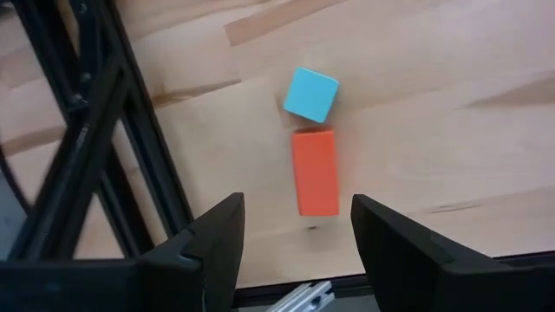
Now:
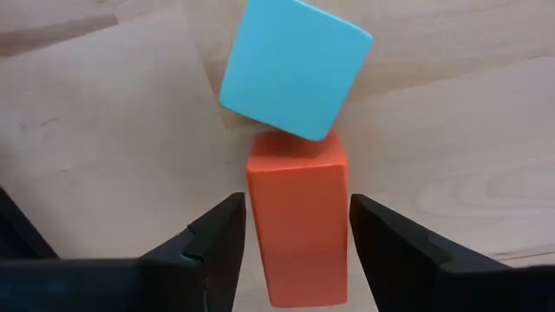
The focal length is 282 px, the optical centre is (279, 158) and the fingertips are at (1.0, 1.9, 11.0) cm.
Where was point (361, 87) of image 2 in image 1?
[346, 106]
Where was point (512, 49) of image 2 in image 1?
[418, 88]
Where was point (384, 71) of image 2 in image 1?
[357, 99]
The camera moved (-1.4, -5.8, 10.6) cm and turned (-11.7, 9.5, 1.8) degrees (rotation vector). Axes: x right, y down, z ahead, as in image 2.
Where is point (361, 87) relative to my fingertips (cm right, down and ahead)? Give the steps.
In image 1: (346, 106)
Lens distortion: small
Corrected for the turn = (346, 106) rotated by (11.7, -9.5, -1.8) degrees = (298, 44)
Parallax in x = 298 - 361 = -63 px
Pixels from centre = 298 - 279 = 19 px
Depth = (focal length * move right - pixels from centre * move ahead) / parallax = (282 * (-1.4) - 19 * 10.6) / (-63) = (-394.8 - 201.4) / (-63) = -596.2 / (-63) = 9.5 cm
Right of the camera = (x - centre x) * depth / focal length = (361 - 279) * 9.5 / 282 = 2.8 cm
Down from the camera = (y - centre y) * depth / focal length = (87 - 158) * 9.5 / 282 = -2.4 cm
Offset = (right, down, depth) - fingertips = (2.8, -2.4, 9.5) - (1.0, 1.9, 11.0) = (1.8, -4.3, -1.5) cm
Is that point where the fingertips would close? no
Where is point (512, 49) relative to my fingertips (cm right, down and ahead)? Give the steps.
In image 1: (418, 88)
Lens distortion: small
Corrected for the turn = (418, 88) rotated by (11.7, -9.5, -1.8) degrees = (368, 26)
Parallax in x = 368 - 512 = -144 px
Pixels from centre = 368 - 279 = 89 px
Depth = (focal length * move right - pixels from centre * move ahead) / parallax = (282 * (-1.4) - 89 * 10.6) / (-144) = (-394.8 - 943.4) / (-144) = -1338.2 / (-144) = 9.3 cm
Right of the camera = (x - centre x) * depth / focal length = (512 - 279) * 9.3 / 282 = 7.7 cm
Down from the camera = (y - centre y) * depth / focal length = (49 - 158) * 9.3 / 282 = -3.6 cm
Offset = (right, down, depth) - fingertips = (7.7, -3.6, 9.3) - (1.0, 1.9, 11.0) = (6.7, -5.5, -1.7) cm
Is that point where the fingertips would close? no
